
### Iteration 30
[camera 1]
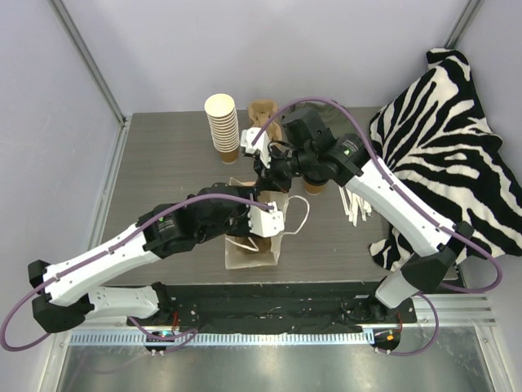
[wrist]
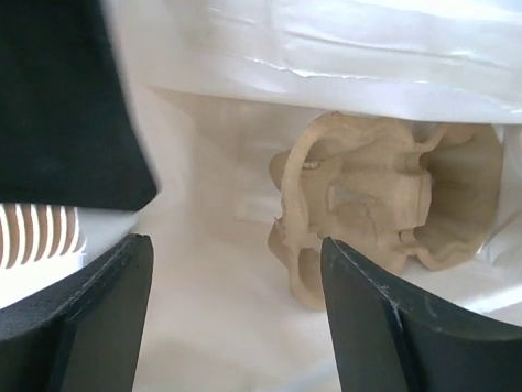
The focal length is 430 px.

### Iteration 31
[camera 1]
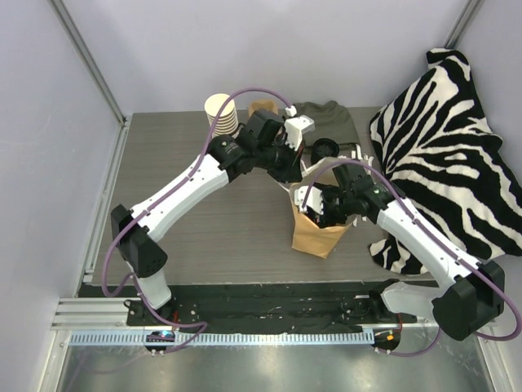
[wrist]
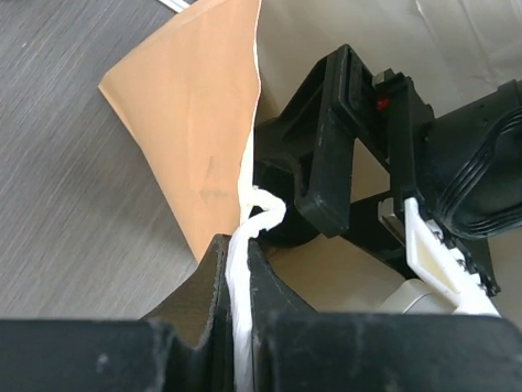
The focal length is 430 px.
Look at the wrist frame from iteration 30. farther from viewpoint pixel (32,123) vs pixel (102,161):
Pixel (102,161)
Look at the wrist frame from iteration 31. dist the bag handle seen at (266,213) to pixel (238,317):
2 inches
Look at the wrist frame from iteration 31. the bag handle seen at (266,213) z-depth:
5 inches
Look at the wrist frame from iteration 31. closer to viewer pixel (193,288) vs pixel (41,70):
Pixel (193,288)
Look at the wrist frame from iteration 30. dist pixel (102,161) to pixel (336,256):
3 inches
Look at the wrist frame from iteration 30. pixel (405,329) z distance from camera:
3 inches
